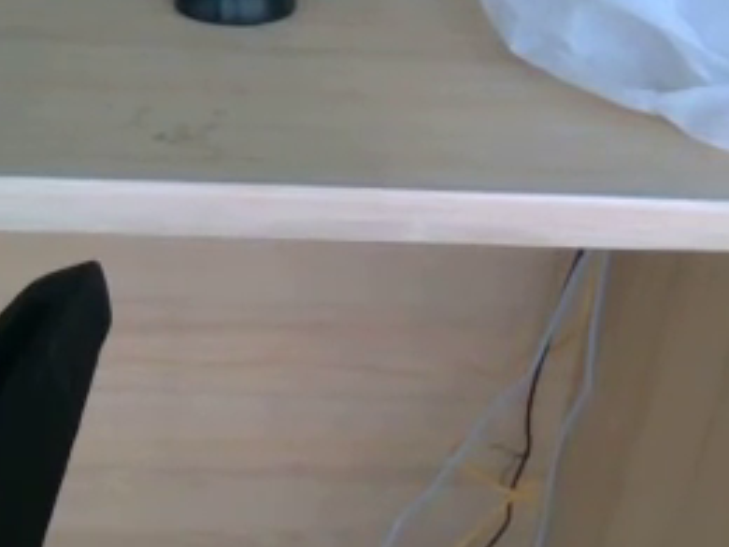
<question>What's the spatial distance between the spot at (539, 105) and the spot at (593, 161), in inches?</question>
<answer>Roughly 1.8 in in a straight line.</answer>
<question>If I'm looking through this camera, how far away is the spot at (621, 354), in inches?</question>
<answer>Looks like 30.7 in.</answer>
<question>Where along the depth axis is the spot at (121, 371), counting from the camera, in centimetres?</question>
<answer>Depth: 92.8 cm.</answer>
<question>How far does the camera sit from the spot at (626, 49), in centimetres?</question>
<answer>It's about 32.8 cm away.</answer>
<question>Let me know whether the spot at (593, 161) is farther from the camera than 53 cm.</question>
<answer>no</answer>
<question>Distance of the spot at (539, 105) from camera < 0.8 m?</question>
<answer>yes</answer>
